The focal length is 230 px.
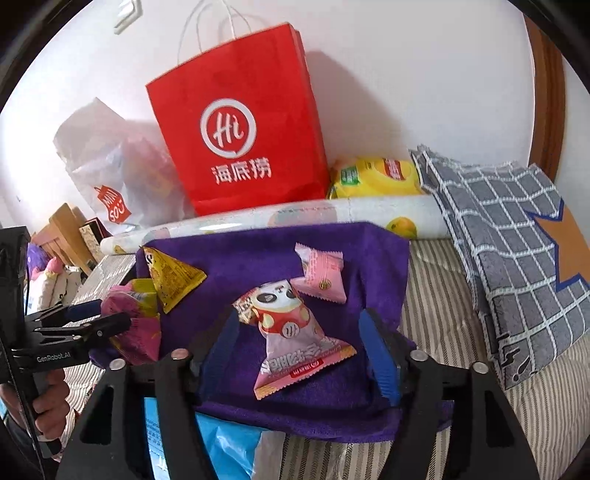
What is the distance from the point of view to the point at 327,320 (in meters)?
0.197

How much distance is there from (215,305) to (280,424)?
0.516ft

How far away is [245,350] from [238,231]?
148 mm

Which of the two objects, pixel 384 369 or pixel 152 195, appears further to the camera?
pixel 152 195

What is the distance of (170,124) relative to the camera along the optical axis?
0.254 metres

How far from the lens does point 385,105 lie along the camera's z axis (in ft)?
0.960

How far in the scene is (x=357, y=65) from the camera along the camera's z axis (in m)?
0.254

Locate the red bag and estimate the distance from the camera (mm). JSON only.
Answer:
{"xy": [236, 122], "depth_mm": 247}

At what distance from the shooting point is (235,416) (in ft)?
0.362

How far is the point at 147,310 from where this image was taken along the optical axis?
0.619 ft

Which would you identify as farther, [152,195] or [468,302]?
[152,195]

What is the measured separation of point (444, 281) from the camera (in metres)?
0.207

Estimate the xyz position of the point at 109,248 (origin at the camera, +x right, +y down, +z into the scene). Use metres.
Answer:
(-0.406, -0.007, 0.361)

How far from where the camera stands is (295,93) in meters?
0.211

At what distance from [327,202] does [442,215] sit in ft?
0.475

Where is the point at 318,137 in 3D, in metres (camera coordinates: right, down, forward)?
(0.024, -0.149, 0.269)

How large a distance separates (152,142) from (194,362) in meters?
0.428

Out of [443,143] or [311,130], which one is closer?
[311,130]
